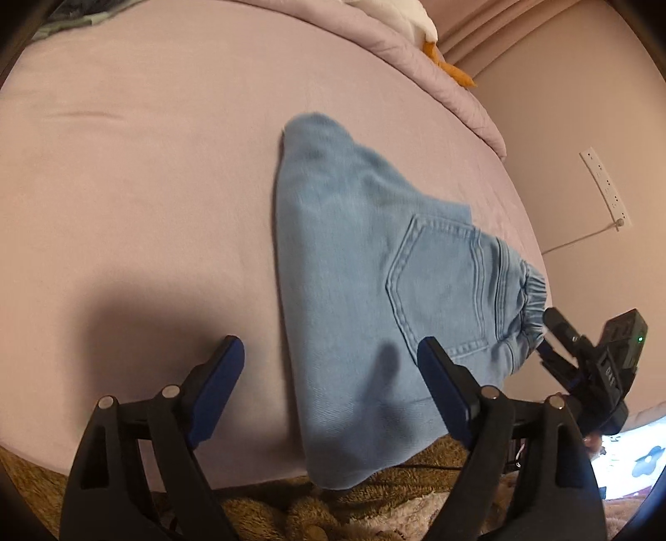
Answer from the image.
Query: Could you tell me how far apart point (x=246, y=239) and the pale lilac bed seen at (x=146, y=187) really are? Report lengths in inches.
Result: 2.6 in.
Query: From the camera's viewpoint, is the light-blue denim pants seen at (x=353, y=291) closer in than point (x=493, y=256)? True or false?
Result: True.
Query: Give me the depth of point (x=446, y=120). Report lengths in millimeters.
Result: 496 mm.
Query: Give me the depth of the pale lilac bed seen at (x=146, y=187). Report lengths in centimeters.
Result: 10.5 cm.
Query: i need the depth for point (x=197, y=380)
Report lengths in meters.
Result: 0.070 m.
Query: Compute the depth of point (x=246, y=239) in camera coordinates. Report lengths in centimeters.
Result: 13.0 cm.
